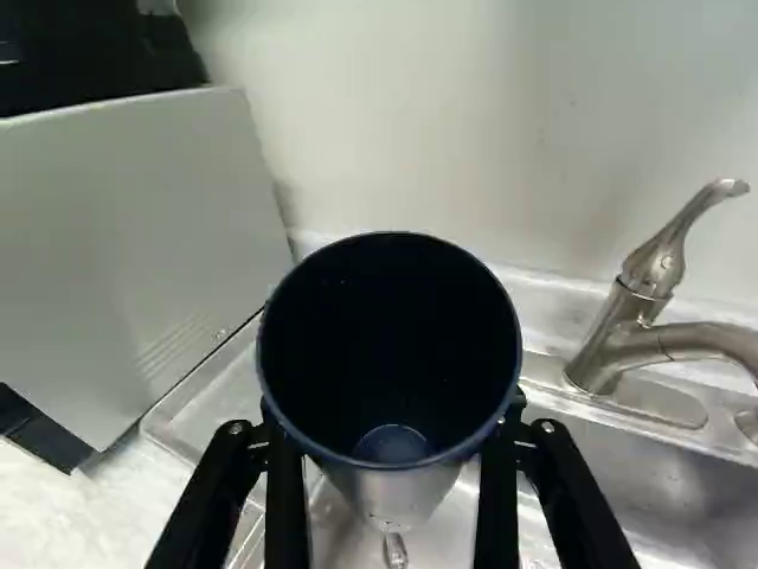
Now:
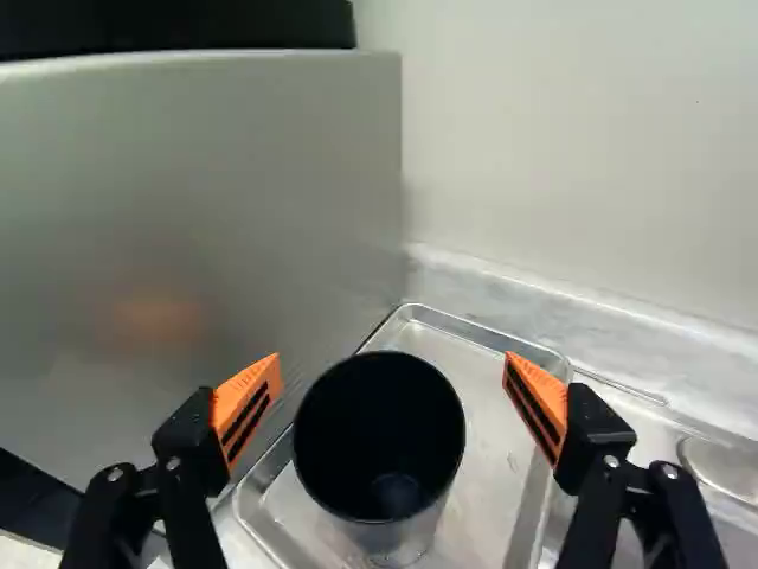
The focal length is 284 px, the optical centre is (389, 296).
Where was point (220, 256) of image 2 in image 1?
[102, 234]
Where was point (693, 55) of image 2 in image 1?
[433, 79]
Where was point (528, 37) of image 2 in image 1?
[337, 70]
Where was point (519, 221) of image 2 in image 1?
[369, 204]
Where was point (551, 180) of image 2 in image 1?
[379, 172]
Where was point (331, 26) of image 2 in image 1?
[178, 71]
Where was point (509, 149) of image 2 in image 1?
[347, 151]
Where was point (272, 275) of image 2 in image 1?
[150, 250]
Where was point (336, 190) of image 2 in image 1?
[200, 187]
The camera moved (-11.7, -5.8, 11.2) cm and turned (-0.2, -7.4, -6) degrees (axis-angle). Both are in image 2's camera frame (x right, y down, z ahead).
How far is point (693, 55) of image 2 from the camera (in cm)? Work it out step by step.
In image 1: (433, 79)
Lens distortion: too large to triangulate
Depth ≈ 20.6 cm
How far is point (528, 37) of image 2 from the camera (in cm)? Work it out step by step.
In image 1: (337, 70)
Lens distortion: small
With the camera's turn undone = (337, 70) rotated by (0.2, 7.4, 6) degrees = (398, 68)
Shift in x = 398 - 528 = -130 px
Pixels from centre = 398 - 389 = 9 px
Depth = (focal length * move right - pixels from centre * move ahead) / shift = (284 * (-11.7) - 9 * 11.2) / (-130) = (-3322.8 - 100.8) / (-130) = -3423.6 / (-130) = 26.3 cm
